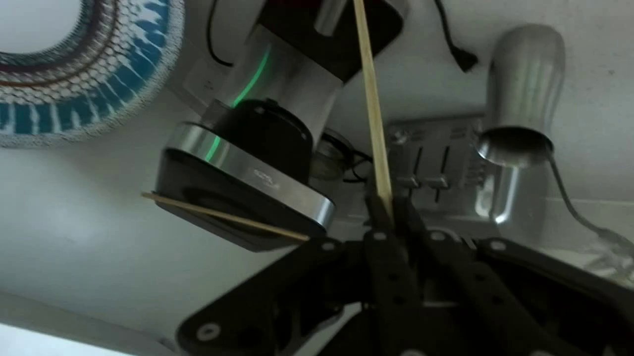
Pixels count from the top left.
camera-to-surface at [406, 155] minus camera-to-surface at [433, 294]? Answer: 53.3 centimeters.
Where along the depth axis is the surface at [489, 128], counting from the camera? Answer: 41.1 centimeters.
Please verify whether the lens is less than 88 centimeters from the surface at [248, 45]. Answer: Yes.
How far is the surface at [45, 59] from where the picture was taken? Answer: 49.6 centimeters.
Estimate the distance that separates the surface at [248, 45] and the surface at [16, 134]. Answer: 35.0 centimeters.
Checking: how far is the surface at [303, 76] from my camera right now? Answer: 57.2 centimeters.
